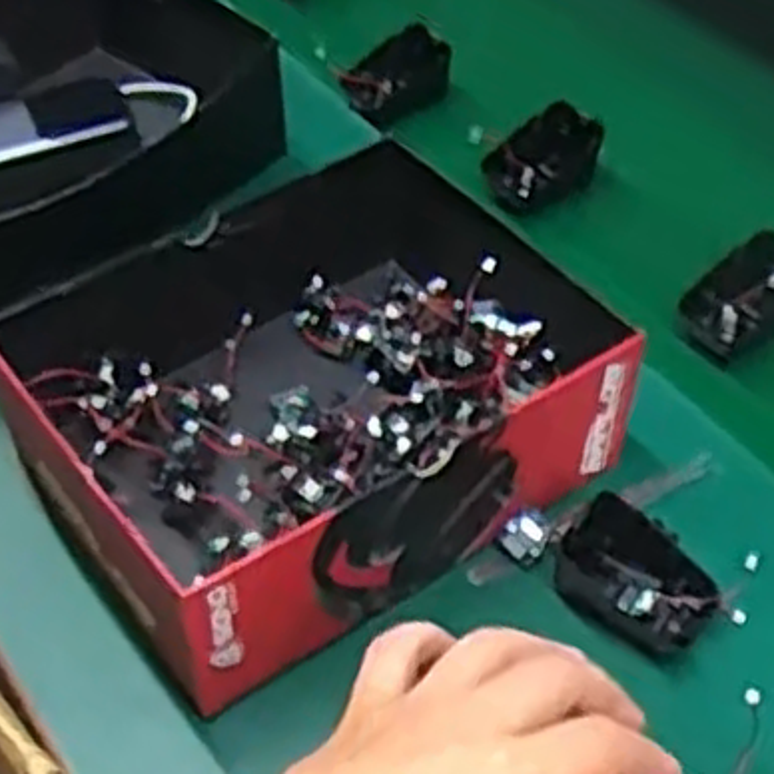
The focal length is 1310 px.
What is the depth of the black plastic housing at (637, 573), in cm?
58.8
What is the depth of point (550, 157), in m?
0.769
